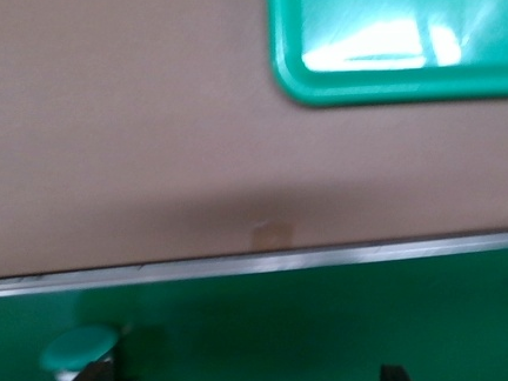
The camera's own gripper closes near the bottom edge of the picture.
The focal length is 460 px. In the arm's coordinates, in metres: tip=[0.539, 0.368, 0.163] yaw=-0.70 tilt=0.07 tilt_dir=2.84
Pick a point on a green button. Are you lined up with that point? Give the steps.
Green button: at (82, 345)
Where the gripper would land: (270, 292)
Error right in the image ≈ -0.109 m
Error up in the image ≈ -0.030 m
Image right, in the arm's axes = (cos(yaw), sin(yaw)) = (cos(-0.70), sin(-0.70)) = (0.765, -0.644)
Image up, in the arm's axes = (-sin(yaw), cos(yaw)) = (0.644, 0.765)
Move = error right · image right + error up · image up = -0.109 · (0.765, -0.644) + (-0.030) · (0.644, 0.765) = (-0.103, 0.047) m
Goal = tip + move = (0.539, 0.368) + (-0.103, 0.047) = (0.436, 0.415) m
Length of the move = √((-0.103)² + 0.047²) = 0.113 m
Lined up (within 0.02 m)? 0.113 ≥ 0.02, so no
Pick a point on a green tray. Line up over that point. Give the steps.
Green tray: at (388, 14)
Where the gripper would land: (270, 292)
Error right in the image ≈ 0.075 m
Error up in the image ≈ 0.167 m
Image right, in the arm's axes = (cos(yaw), sin(yaw)) = (cos(-0.70), sin(-0.70)) = (0.765, -0.644)
Image up, in the arm's axes = (-sin(yaw), cos(yaw)) = (0.644, 0.765)
Move = error right · image right + error up · image up = 0.075 · (0.765, -0.644) + 0.167 · (0.644, 0.765) = (0.165, 0.079) m
Goal = tip + move = (0.539, 0.368) + (0.165, 0.079) = (0.704, 0.447) m
Length of the move = √(0.165² + 0.079²) = 0.183 m
Lined up before the move (within 0.02 m)? 0.183 ≥ 0.02, so no
